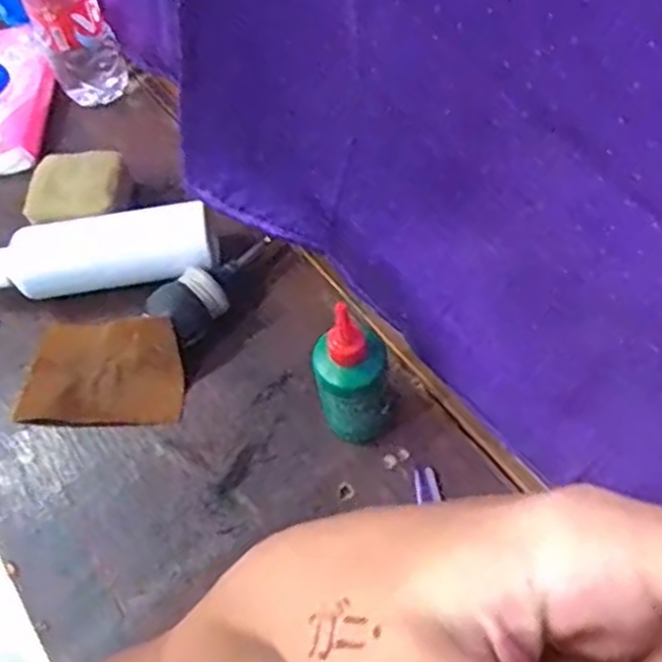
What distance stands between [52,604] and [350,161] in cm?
29.6

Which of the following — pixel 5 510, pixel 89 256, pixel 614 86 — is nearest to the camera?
pixel 614 86

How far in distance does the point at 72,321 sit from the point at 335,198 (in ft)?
0.726

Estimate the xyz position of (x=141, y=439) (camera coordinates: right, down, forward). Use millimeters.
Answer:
(-117, 66, 504)

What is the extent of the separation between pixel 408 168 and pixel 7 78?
1.433 ft

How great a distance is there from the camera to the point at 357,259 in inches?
18.45

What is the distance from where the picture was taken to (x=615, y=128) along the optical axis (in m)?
0.241

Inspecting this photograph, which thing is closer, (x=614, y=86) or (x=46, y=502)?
(x=614, y=86)

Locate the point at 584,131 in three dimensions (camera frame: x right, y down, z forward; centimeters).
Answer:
(8.6, -6.8, 25.6)

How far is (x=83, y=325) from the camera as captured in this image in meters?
0.549

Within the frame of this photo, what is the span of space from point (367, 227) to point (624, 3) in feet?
0.797

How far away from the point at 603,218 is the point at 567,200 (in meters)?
0.017

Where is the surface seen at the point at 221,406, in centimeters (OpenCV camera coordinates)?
(-6.8, 4.6, 50.6)

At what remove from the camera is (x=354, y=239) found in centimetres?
45.7

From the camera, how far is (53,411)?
51.8cm

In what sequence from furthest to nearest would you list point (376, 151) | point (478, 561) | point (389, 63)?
point (376, 151) > point (389, 63) > point (478, 561)

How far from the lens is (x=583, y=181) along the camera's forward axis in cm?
27.5

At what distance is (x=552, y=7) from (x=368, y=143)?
17.2 centimetres

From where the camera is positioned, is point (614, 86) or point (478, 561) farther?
point (614, 86)

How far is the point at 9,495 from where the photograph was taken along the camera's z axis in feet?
1.639

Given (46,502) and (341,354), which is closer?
(341,354)

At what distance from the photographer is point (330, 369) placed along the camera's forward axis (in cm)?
44.1

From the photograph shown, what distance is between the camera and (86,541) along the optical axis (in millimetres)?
481
